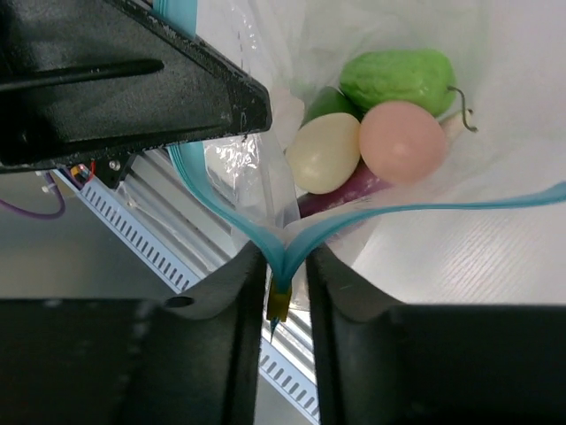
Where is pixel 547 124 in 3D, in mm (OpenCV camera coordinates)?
(226, -78, 296)

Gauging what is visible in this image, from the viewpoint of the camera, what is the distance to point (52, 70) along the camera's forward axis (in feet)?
0.363

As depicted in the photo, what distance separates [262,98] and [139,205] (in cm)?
37.7

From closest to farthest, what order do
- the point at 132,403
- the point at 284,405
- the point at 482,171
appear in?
the point at 132,403 → the point at 482,171 → the point at 284,405

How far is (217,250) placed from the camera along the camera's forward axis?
0.412 m

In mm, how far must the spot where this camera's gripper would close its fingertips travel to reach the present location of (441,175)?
231

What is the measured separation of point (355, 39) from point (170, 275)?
1.136ft

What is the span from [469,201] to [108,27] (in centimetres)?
31.3

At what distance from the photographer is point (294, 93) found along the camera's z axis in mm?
365

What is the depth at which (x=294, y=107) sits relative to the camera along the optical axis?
35.7cm

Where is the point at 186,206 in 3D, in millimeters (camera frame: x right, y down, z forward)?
(-124, -9, 426)

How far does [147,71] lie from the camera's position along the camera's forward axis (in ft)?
0.377

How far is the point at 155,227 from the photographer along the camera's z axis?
0.443 metres

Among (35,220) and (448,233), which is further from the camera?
(35,220)

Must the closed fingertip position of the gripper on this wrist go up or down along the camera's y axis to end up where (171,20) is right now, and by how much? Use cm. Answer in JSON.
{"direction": "up", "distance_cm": 8.1}

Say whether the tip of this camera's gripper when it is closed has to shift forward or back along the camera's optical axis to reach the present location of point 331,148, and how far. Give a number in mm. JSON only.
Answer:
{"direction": "forward", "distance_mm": 116}

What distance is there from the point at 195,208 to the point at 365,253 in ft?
0.686

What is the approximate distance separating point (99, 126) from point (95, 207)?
409 mm

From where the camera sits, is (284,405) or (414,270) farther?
(284,405)

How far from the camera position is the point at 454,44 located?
31.7 cm

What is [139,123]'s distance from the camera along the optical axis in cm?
12.1

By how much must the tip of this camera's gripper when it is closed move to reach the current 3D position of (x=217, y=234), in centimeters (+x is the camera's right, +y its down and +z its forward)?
(-8.1, 0.7, 26.2)

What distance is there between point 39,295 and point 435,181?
0.578 m

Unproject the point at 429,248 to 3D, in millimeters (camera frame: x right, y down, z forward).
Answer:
(138, 33, 334)

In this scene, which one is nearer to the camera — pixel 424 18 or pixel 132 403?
pixel 132 403

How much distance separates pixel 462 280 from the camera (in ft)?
1.065

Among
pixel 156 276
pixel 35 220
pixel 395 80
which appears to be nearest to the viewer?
pixel 395 80
